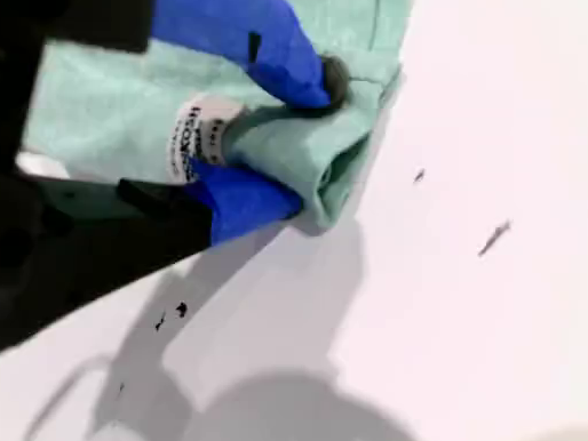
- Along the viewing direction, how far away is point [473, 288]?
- 65mm.
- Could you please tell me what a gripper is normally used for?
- A gripper is normally used for grasping, holding and moving objects.
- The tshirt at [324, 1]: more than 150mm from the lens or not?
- No.
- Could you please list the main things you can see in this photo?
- Gripper fingers, fabric with a label, white surface
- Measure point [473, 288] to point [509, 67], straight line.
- 36mm.
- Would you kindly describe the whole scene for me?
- A dark gripper with blue parts on its fingers is pinching a piece of light green fabric that has a pale printed label. The fabric lies on a white surface with a few dark marks, and grey shadows fall across the lower part of the view.
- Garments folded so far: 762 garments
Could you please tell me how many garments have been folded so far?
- So far, 762 garments have been folded.
